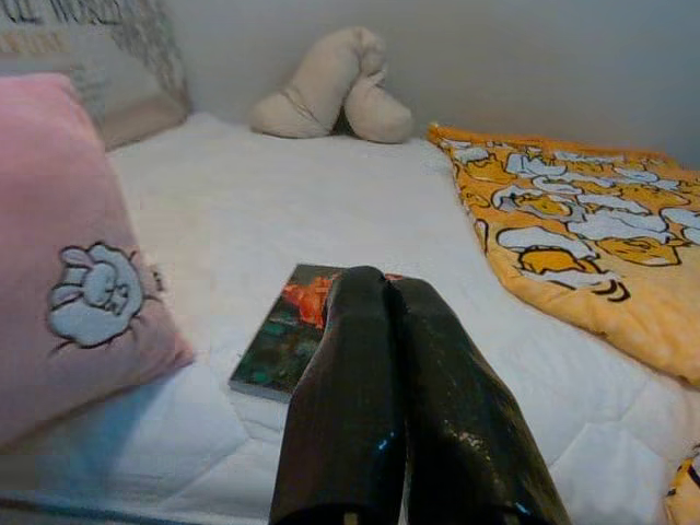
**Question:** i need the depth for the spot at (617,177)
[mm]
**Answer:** Roughly 1099 mm.

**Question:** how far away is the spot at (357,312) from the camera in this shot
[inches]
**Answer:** The camera is 2.9 in from the spot at (357,312).

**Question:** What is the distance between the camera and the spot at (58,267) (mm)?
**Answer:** It's about 287 mm away.

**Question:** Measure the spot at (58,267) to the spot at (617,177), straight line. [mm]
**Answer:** approx 1206 mm

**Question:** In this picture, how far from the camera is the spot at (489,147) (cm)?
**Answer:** That's 128.6 cm.

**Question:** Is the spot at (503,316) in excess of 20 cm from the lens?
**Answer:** yes

